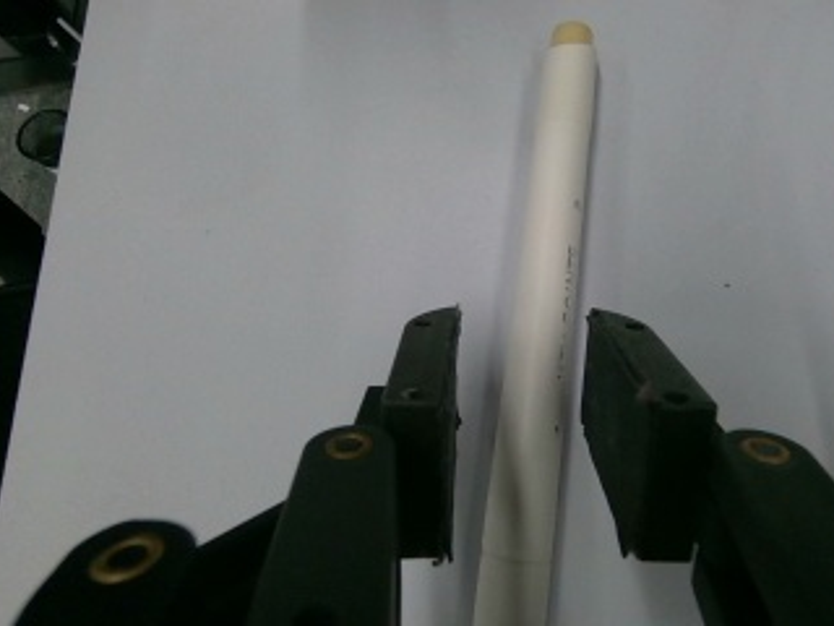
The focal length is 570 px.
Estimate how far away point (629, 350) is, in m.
0.080
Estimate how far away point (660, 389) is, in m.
0.070
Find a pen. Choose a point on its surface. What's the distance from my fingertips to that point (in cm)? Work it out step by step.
Where the fingertips would meet: pixel (510, 345), depth ≈ 11.2 cm
Pen: pixel (548, 301), depth ≈ 11.3 cm
Forward = object depth − fingertip depth = 11.3 − 11.2 = 0.1 cm
Right of the fingertips ≈ 0.8 cm
Down from the fingertips ≈ -0.9 cm
Straight-line distance = √(forward² + right² + down²) = √(0.1² + 0.8² + (-0.9)²) = 1.2 cm
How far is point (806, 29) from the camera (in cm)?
14.3
